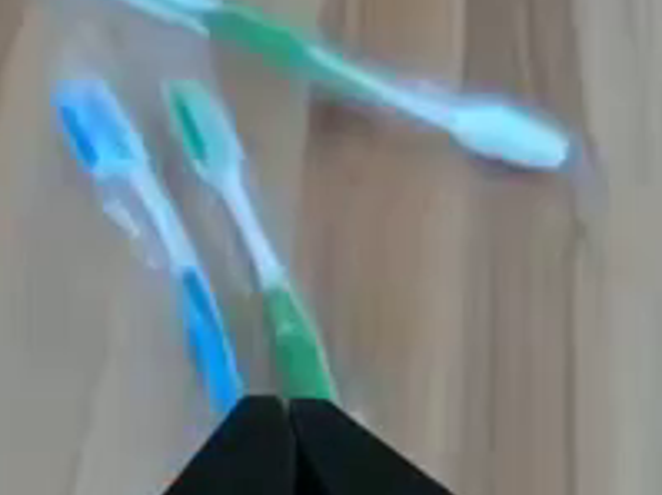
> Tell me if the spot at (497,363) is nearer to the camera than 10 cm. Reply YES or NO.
NO
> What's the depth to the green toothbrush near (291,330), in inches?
Close to 11.0 in.
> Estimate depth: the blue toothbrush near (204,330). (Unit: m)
The depth is 0.276 m.
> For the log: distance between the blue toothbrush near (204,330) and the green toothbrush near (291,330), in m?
0.022 m or so.
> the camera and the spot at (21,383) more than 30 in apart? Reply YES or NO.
NO
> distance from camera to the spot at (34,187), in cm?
28.7 cm or so.
